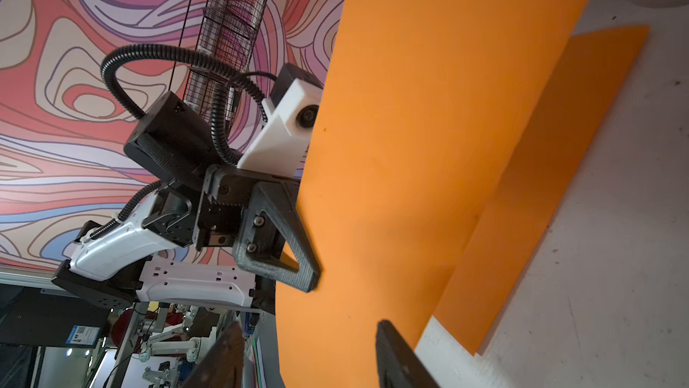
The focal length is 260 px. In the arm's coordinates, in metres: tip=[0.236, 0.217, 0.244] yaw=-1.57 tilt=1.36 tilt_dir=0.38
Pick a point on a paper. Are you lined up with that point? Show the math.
Paper: pixel (416, 158)
Where the gripper would land if it went straight down: (596, 375)
Gap right in the picture ≈ 0.048 m (as if seen from straight overhead; perspective puts the point's pixel left of the landing spot)
Gap up in the picture ≈ 0.053 m
Picture right, in the arm's axes = (cos(yaw), sin(yaw)) = (cos(-1.57), sin(-1.57)) = (0.001, -1.000)
Picture up, in the arm's axes = (-sin(yaw), cos(yaw)) = (1.000, 0.001)
Move = gap right · picture right + gap up · picture up = 0.048 · (0.001, -1.000) + 0.053 · (1.000, 0.001) = (0.053, -0.048) m
New position = tip + move = (0.236, 0.217) + (0.053, -0.048) = (0.289, 0.169) m
Length of the move = √(0.053² + (-0.048)²) = 0.072 m
Lined up (within 0.02 m)? 0.072 ≥ 0.02, so no
